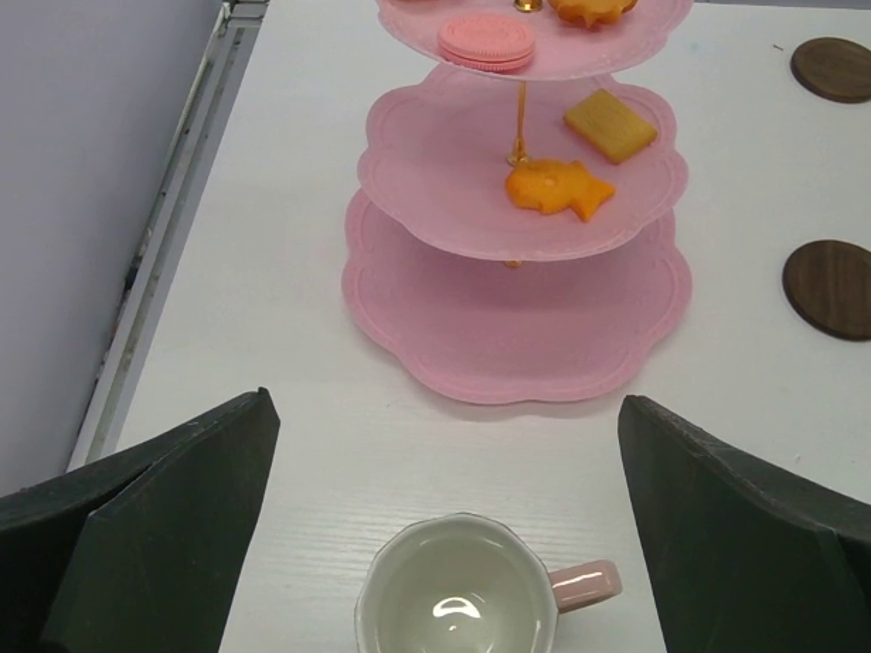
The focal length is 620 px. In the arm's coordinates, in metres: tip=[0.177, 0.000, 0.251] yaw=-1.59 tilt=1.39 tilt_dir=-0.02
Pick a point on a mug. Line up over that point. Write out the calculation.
Mug: pixel (462, 612)
Spot straight below the gripper: (460, 526)
Error right in the image ≈ 0.001 m
Error up in the image ≈ -0.032 m
Image right, in the arm's axes = (cos(yaw), sin(yaw)) = (cos(-1.59), sin(-1.59)) = (-0.019, -1.000)
Image up, in the arm's axes = (-sin(yaw), cos(yaw)) = (1.000, -0.019)
Move = error right * image right + error up * image up = 0.001 * (-0.019, -1.000) + (-0.032) * (1.000, -0.019) = (-0.032, 0.000) m
Target = tip + move = (0.177, 0.000) + (-0.032, 0.000) = (0.145, 0.000) m
Length of the move = sqrt((-0.032)^2 + 0.000^2) = 0.032 m
Lined up before moving (within 0.02 m)? 0.032 >= 0.02, so no
